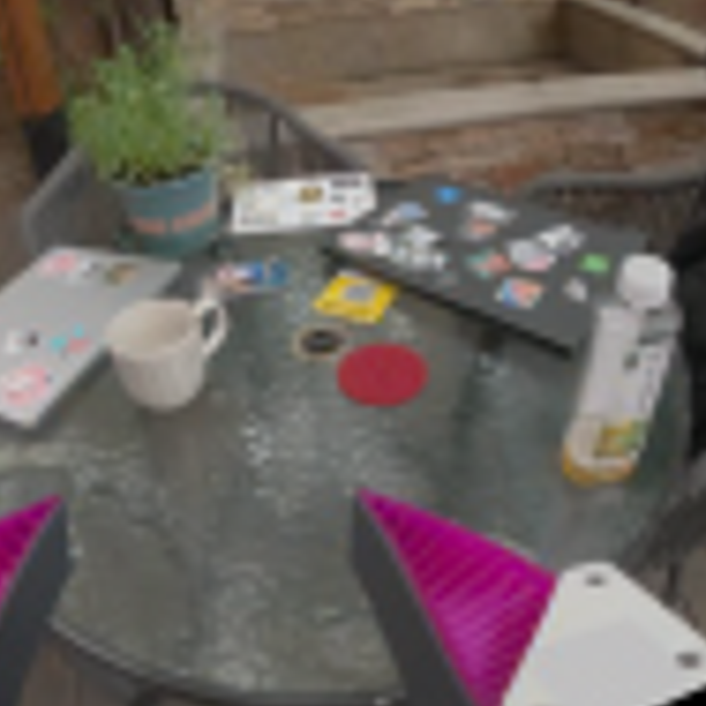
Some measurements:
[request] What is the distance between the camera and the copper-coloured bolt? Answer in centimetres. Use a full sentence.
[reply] I don't see any copper-coloured bolt in this image.
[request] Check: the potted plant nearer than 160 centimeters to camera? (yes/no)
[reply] Yes
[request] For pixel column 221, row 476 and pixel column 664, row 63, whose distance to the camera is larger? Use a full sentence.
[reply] Comparing how far pixel column 221, row 476 and pixel column 664, row 63 are from the camera, the farther is pixel column 664, row 63.
